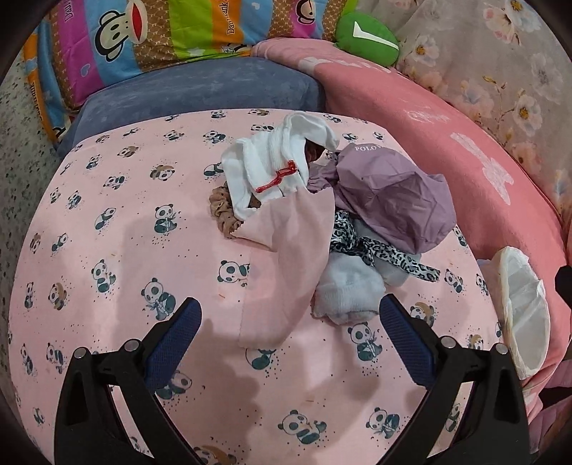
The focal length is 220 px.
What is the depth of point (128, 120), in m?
0.311
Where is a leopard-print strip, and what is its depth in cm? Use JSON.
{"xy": [344, 241], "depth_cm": 15.9}
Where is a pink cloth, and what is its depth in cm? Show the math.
Location: (295, 225)
Edge pixels: (283, 197), (285, 339)
Size in pixels = sqrt((285 - 283)**2 + (339 - 197)**2) = 142 px
Physical size ~ 11.3 cm
Depth = focal length * physical size / size in pixels = 220 * 11.3 / 142 = 17.5 cm
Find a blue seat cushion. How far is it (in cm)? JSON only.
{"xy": [223, 83], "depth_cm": 45.2}
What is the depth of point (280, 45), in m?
0.617
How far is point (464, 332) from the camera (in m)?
0.173
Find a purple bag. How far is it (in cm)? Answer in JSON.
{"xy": [406, 204], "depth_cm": 14.5}
